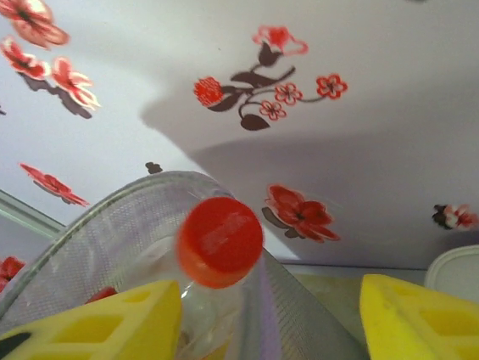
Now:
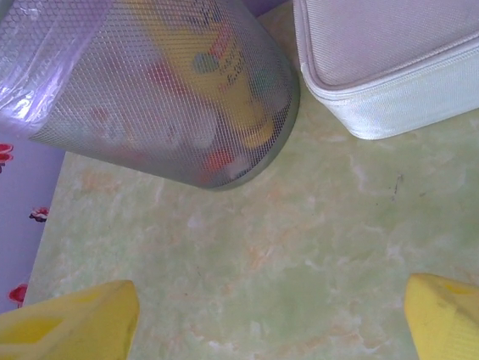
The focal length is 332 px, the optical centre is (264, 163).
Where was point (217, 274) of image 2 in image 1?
out of view
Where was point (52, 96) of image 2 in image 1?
out of view
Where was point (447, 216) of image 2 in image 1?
out of view
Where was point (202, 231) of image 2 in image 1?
out of view
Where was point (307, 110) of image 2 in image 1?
out of view
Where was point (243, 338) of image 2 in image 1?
out of view
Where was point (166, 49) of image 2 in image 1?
out of view
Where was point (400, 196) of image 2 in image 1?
out of view
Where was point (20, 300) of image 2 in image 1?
out of view
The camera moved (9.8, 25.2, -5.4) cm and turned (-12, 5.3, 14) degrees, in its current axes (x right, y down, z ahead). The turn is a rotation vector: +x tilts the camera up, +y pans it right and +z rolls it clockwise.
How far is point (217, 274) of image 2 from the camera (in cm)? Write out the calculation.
Same point in image 1: out of view, so can't triangulate
Estimated depth ≈ 38.3 cm
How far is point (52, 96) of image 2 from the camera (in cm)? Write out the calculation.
Same point in image 1: out of view, so can't triangulate
Estimated depth ≈ 22.1 cm
